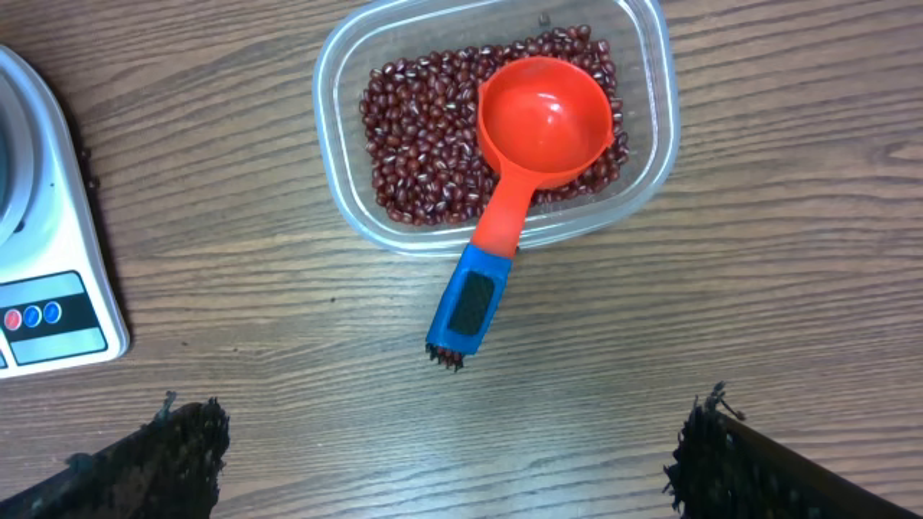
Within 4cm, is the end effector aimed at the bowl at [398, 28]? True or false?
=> false
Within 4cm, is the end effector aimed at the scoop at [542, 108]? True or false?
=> false
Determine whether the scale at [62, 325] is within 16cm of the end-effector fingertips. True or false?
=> false
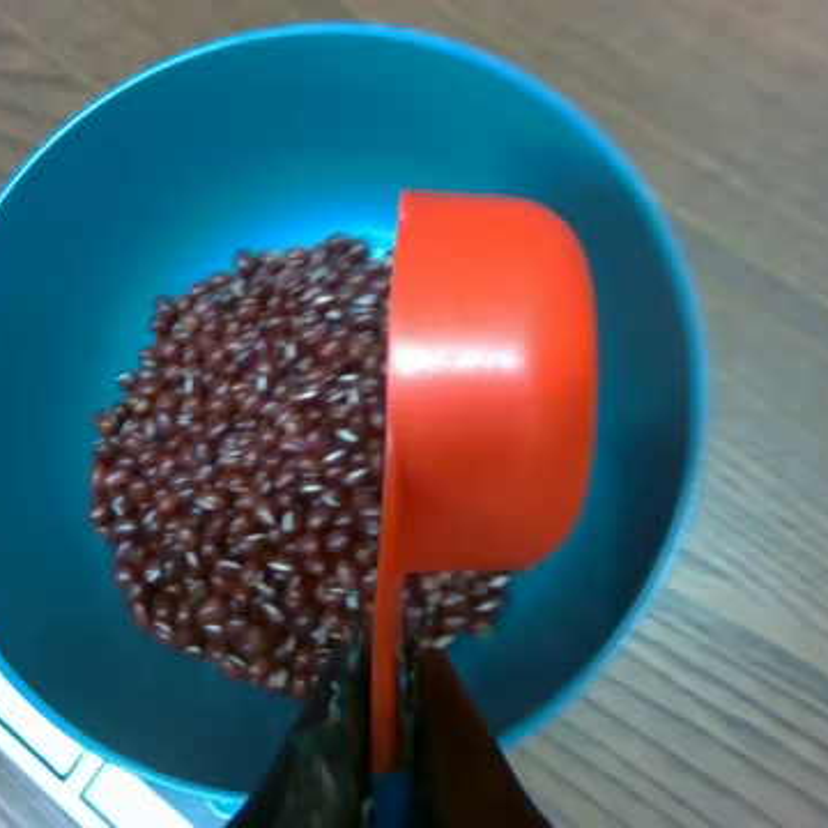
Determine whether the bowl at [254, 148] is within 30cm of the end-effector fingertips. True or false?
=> true
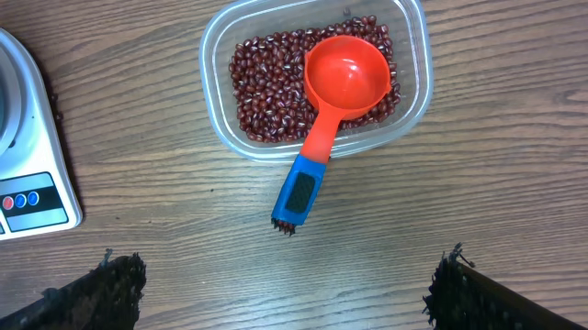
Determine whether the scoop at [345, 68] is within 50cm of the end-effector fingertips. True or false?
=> true
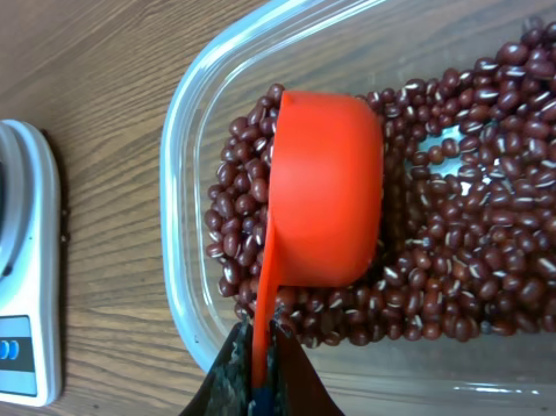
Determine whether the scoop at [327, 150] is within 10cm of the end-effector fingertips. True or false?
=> true
